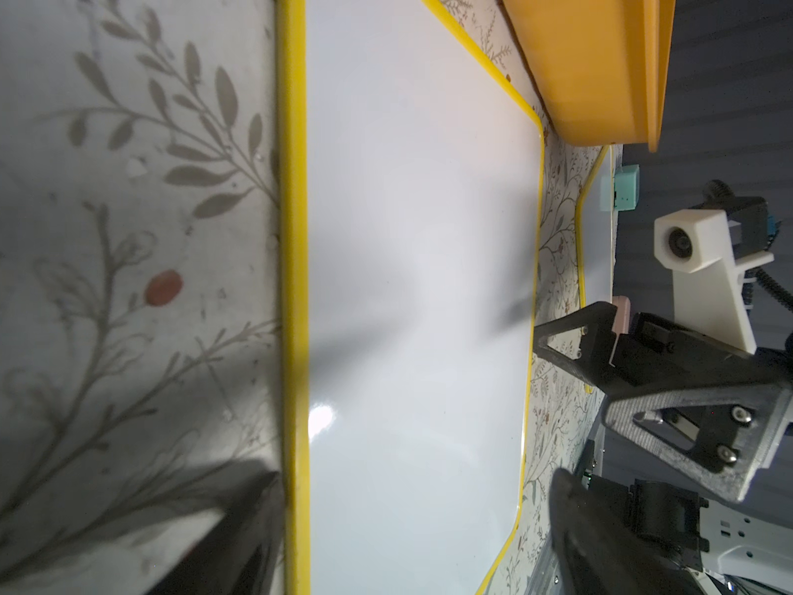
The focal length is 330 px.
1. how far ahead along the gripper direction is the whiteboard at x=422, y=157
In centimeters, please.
Looks like 8.6 centimeters.
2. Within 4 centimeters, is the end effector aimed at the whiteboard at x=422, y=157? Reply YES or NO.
NO
